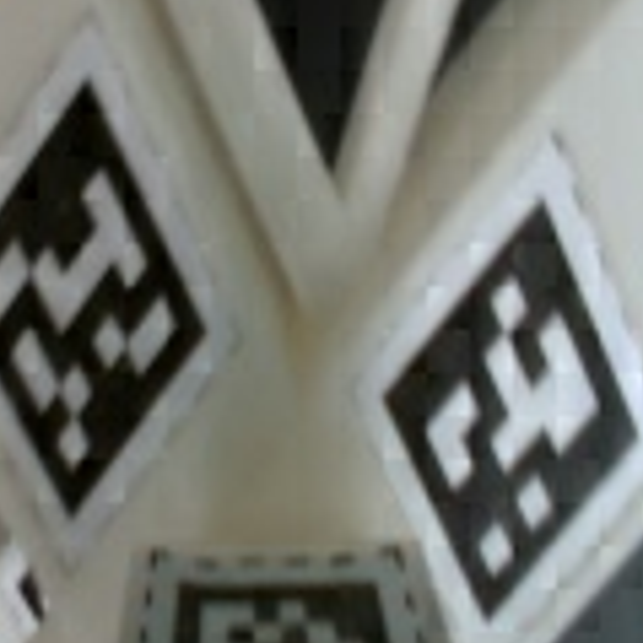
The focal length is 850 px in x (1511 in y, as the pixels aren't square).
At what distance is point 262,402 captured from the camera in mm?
93

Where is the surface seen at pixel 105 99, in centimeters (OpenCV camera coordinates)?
(-2.2, -1.3, 8.6)

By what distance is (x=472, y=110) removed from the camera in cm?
10.2

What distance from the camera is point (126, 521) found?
0.307 ft

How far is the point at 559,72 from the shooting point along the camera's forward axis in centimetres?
9.0

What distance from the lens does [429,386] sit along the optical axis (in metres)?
0.094

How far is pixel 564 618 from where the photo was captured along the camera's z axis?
0.100 metres

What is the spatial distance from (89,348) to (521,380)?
4.7 cm

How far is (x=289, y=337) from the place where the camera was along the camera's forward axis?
9.7 centimetres

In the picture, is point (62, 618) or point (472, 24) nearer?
point (62, 618)

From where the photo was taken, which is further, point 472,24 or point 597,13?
point 472,24

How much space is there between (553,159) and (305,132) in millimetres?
26

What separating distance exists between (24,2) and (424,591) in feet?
0.165

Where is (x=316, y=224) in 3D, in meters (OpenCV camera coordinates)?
(-0.001, -0.006, 0.099)

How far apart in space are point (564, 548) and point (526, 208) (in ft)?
0.074

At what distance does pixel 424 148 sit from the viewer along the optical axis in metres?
0.107

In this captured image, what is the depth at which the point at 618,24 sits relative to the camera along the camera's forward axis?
0.090 metres

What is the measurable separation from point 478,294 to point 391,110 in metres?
0.015

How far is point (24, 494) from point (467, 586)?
5.0 cm

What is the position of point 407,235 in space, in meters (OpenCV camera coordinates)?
(0.009, -0.005, 0.096)

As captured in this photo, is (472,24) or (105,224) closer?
(105,224)
